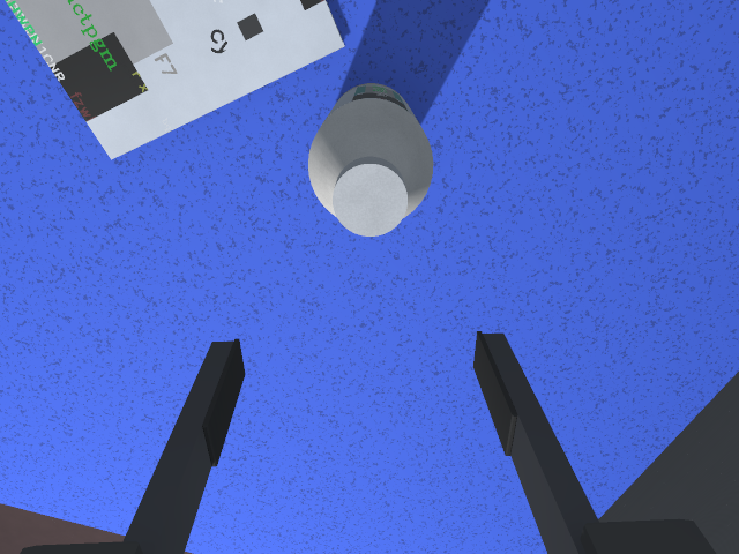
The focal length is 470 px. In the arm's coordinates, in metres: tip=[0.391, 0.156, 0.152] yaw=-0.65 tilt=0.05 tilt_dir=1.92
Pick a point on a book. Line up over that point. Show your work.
Book: at (170, 55)
Going straight down, the gripper lands at: (365, 224)
Offset right in the picture ≈ -0.136 m
Offset up in the picture ≈ 0.061 m
Picture right, in the arm's axes = (cos(yaw), sin(yaw)) = (cos(-0.65), sin(-0.65)) = (0.796, -0.605)
Picture up, in the arm's axes = (-sin(yaw), cos(yaw)) = (0.605, 0.796)
Move = offset right × picture right + offset up × picture up = -0.136 × (0.796, -0.605) + 0.061 × (0.605, 0.796) = (-0.071, 0.131) m
Target = tip + move = (0.391, 0.156) + (-0.071, 0.131) = (0.320, 0.287) m
Distance to move = √((-0.071)² + 0.131²) = 0.149 m
Lined up before moving (within 0.02 m)? 0.149 ≥ 0.02, so no
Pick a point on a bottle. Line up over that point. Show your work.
Bottle: at (371, 180)
Going straight down, the gripper lands at: (365, 224)
Offset right in the picture ≈ 0.003 m
Offset up in the picture ≈ 0.017 m
Picture right, in the arm's axes = (cos(yaw), sin(yaw)) = (cos(-0.65), sin(-0.65)) = (0.796, -0.605)
Picture up, in the arm's axes = (-sin(yaw), cos(yaw)) = (0.605, 0.796)
Move = offset right × picture right + offset up × picture up = 0.003 × (0.796, -0.605) + 0.017 × (0.605, 0.796) = (0.013, 0.012) m
Target = tip + move = (0.391, 0.156) + (0.013, 0.012) = (0.404, 0.168) m
Distance to move = √(0.013² + 0.012²) = 0.018 m
Lined up before moving (within 0.02 m)? 0.018 < 0.02, so yes
